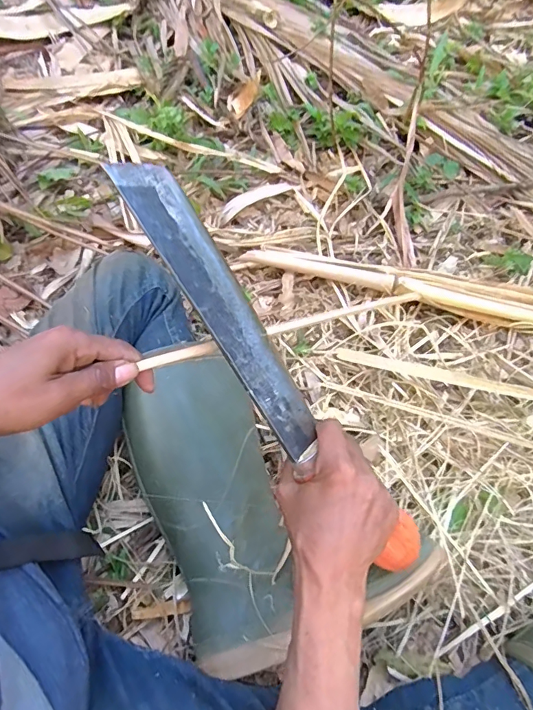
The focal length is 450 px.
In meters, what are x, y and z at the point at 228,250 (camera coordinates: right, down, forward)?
(-0.058, -0.158, 0.678)

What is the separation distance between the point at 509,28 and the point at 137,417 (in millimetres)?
1321

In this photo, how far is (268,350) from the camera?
0.343 meters

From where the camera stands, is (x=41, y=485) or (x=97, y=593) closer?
(x=41, y=485)

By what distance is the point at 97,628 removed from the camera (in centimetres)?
38.1

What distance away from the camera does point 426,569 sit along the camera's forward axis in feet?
1.346

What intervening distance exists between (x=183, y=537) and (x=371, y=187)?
0.625 meters

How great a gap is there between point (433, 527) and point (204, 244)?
0.396 meters

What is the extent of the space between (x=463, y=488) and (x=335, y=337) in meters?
0.259

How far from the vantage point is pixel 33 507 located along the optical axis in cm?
40.2

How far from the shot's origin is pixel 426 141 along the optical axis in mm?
811

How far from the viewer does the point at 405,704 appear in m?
0.375

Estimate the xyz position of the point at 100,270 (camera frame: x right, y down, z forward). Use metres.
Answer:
(-0.193, -0.098, 0.518)

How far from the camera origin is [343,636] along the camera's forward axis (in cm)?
30.0

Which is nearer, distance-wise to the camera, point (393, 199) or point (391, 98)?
point (393, 199)

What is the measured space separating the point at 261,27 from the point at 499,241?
69.4cm

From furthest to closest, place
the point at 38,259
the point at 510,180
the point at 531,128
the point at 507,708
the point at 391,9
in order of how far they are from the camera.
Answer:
the point at 391,9 → the point at 531,128 → the point at 510,180 → the point at 38,259 → the point at 507,708

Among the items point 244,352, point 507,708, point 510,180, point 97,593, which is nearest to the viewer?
point 244,352

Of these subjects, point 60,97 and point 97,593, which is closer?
point 97,593

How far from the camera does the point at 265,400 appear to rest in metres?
0.330

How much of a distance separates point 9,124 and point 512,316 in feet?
2.791

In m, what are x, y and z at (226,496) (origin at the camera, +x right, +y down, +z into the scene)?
(-0.040, 0.141, 0.446)

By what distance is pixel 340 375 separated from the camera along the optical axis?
2.010ft
